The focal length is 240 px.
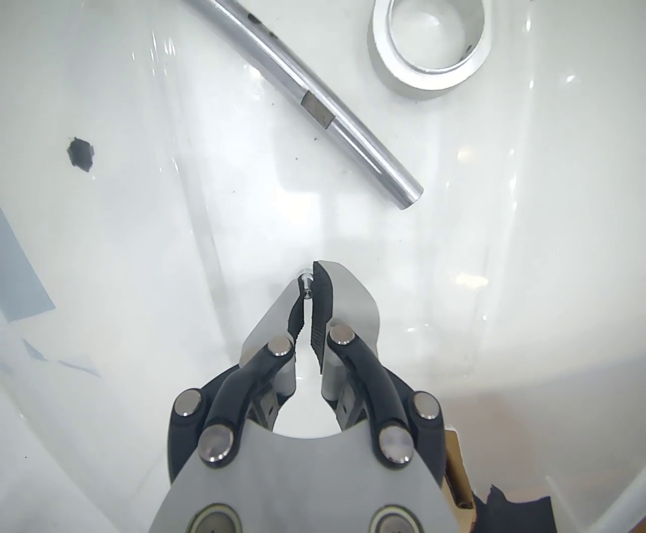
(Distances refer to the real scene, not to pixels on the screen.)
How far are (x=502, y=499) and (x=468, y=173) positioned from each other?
161 millimetres

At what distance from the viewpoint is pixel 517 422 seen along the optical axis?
0.19 meters

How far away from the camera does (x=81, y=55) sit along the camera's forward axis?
11.5 cm

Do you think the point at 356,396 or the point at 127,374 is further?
the point at 127,374

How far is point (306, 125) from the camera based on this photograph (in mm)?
119

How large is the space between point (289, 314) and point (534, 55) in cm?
17.1

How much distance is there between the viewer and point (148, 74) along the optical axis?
11.2 cm

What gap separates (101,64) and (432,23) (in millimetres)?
167

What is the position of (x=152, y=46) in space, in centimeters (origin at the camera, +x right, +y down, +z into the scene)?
(-7.7, -10.9, 10.8)

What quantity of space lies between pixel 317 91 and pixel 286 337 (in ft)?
0.35

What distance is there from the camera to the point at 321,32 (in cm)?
10.5

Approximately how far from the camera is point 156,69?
11.2 cm

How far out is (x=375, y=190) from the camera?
129 millimetres

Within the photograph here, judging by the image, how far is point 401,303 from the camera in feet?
0.51

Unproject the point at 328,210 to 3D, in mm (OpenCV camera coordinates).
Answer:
(9, -32, 136)

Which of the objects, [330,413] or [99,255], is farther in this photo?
[330,413]

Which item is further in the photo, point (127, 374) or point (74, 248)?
point (127, 374)
